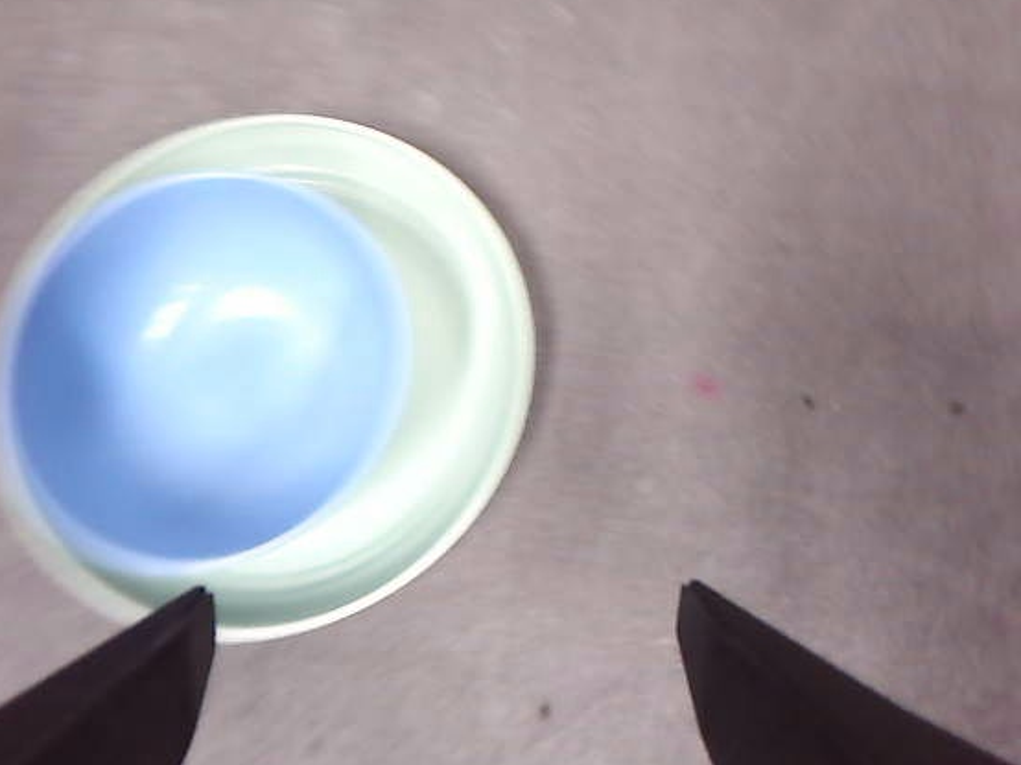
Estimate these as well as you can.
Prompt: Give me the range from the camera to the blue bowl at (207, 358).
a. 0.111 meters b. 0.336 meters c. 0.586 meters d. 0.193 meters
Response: b

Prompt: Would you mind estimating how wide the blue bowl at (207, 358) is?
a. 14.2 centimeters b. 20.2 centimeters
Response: a

